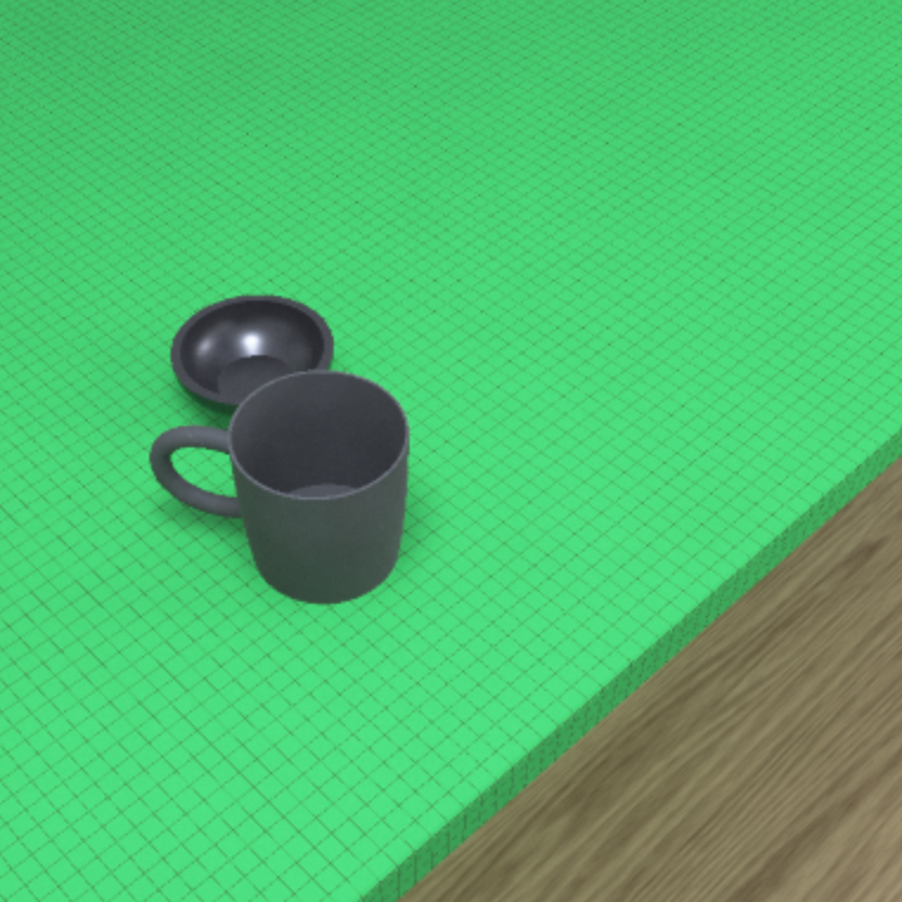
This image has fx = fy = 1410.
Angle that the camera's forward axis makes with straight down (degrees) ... 44
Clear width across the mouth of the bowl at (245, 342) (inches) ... 2.9
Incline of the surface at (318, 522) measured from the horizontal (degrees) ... 89
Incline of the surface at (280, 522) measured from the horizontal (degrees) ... 88
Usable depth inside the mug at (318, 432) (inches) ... 2.7
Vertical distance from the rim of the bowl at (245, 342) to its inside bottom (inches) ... 0.9
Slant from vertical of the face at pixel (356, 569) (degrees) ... 5
